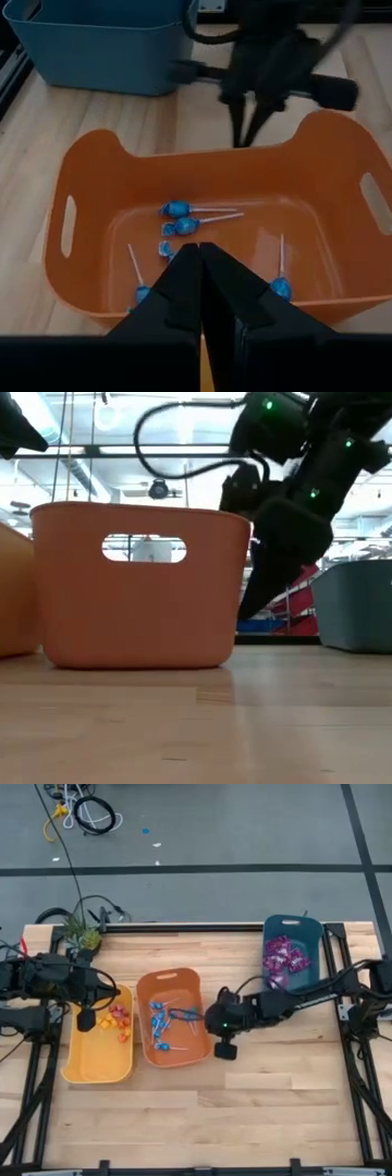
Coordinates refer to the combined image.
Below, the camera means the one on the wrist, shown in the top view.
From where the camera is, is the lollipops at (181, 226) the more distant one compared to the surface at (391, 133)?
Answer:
No.
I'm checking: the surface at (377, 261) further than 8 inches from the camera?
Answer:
Yes.
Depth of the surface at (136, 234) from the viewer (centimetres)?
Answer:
39.1 centimetres.
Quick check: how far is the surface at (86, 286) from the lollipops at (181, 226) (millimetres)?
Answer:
118 millimetres.
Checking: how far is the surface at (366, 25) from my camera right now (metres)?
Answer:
0.657 metres.
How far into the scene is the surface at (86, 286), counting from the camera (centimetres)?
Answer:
31.8 centimetres.
